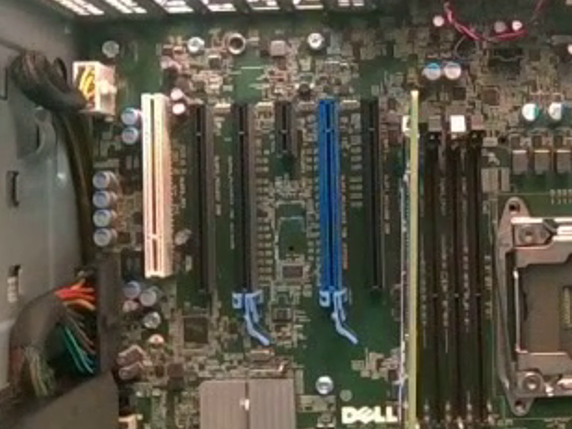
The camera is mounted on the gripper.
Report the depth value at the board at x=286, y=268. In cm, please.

Approx. 36 cm.

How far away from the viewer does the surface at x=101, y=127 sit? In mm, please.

Approx. 367 mm.

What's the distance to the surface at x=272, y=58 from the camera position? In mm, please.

Approx. 356 mm.

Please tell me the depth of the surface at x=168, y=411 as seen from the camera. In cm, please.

Approx. 37 cm.

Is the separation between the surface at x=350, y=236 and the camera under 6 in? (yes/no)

No.

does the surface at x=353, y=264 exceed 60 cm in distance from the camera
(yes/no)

No.

